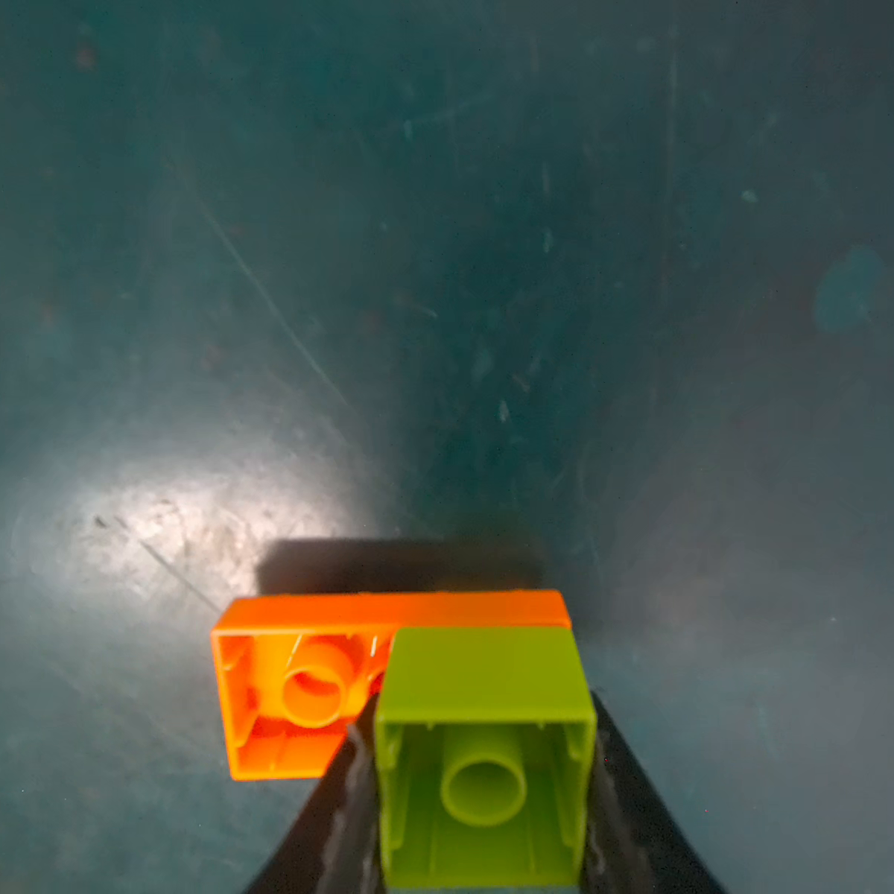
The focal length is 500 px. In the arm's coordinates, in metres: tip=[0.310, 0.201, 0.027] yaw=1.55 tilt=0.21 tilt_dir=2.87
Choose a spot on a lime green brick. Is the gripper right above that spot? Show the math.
Lime green brick: at (483, 672)
Spot straight below the gripper: (475, 722)
Offset right in the image ≈ 0.001 m
Offset up in the image ≈ 0.019 m
Image right, in the arm's axes = (cos(yaw), sin(yaw)) = (cos(1.55), sin(1.55)) = (0.021, 1.000)
Image up, in the arm's axes = (-sin(yaw), cos(yaw)) = (-1.000, 0.021)
Move = offset right × image right + offset up × image up = 0.001 × (0.021, 1.000) + 0.019 × (-1.000, 0.021) = (-0.019, 0.001) m
Target = tip + move = (0.310, 0.201) + (-0.019, 0.001) = (0.291, 0.202) m
Distance to move = √((-0.019)² + 0.001²) = 0.019 m
Lined up (within 0.02 m)? 0.019 < 0.02, so yes
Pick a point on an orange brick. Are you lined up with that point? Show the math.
Orange brick: at (300, 690)
Spot straight below the gripper: (475, 722)
Offset right in the image ≈ -0.034 m
Offset up in the image ≈ 0.002 m
Image right, in the arm's axes = (cos(yaw), sin(yaw)) = (cos(1.55), sin(1.55)) = (0.021, 1.000)
Image up, in the arm's axes = (-sin(yaw), cos(yaw)) = (-1.000, 0.021)
Move = offset right × image right + offset up × image up = -0.034 × (0.021, 1.000) + 0.002 × (-1.000, 0.021) = (-0.003, -0.034) m
Target = tip + move = (0.310, 0.201) + (-0.003, -0.034) = (0.307, 0.167) m
Distance to move = √((-0.003)² + (-0.034)²) = 0.034 m
Lined up (within 0.02 m)? 0.034 ≥ 0.02, so no
